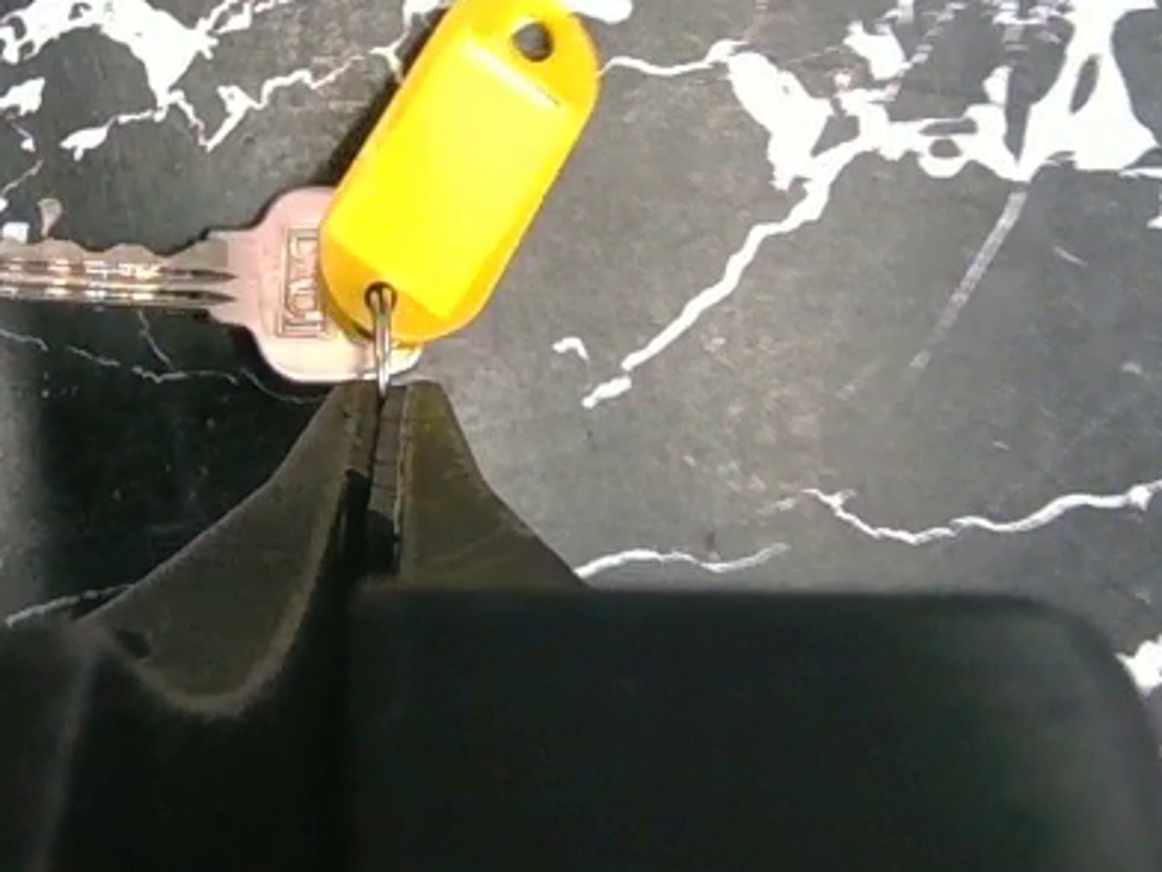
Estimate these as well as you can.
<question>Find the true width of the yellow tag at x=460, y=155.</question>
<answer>About 2.1 centimeters.</answer>
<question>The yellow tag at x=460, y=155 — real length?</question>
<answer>About 4.5 centimeters.</answer>
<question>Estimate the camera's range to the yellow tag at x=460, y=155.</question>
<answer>About 15.0 centimeters.</answer>
